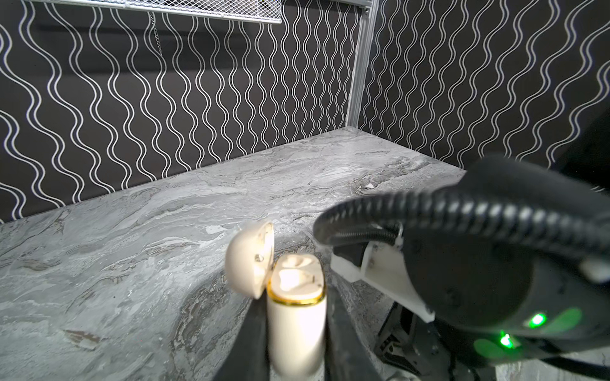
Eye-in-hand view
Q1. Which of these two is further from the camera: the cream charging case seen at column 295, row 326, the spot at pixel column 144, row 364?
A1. the spot at pixel column 144, row 364

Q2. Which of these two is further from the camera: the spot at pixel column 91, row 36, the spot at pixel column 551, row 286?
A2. the spot at pixel column 91, row 36

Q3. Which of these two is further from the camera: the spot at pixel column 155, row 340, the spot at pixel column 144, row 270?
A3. the spot at pixel column 144, row 270

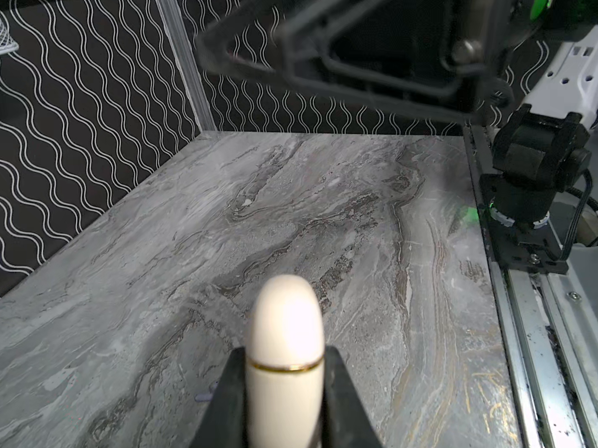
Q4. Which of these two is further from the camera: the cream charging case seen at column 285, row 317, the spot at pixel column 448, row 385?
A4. the spot at pixel column 448, row 385

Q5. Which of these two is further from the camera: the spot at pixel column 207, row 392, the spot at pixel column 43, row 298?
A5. the spot at pixel column 43, row 298

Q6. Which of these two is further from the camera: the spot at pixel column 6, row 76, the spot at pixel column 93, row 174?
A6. the spot at pixel column 93, row 174

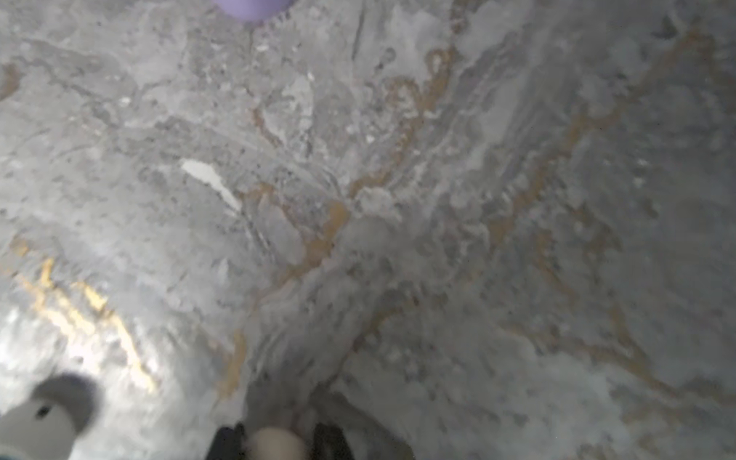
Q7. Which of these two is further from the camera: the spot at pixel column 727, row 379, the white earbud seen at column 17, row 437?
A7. the spot at pixel column 727, row 379

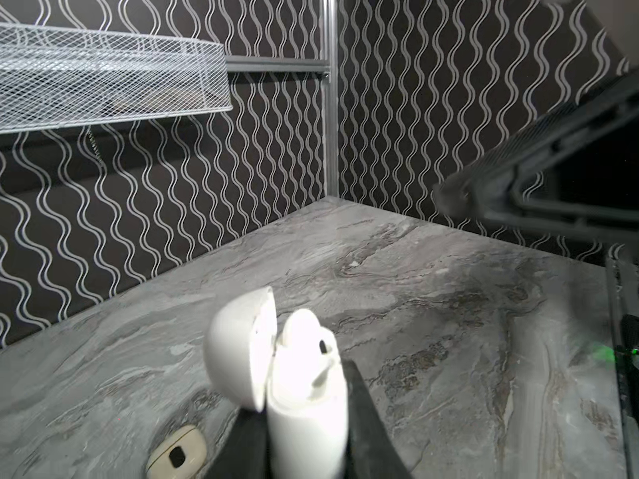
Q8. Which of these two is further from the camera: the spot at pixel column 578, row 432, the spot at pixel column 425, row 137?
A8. the spot at pixel column 425, row 137

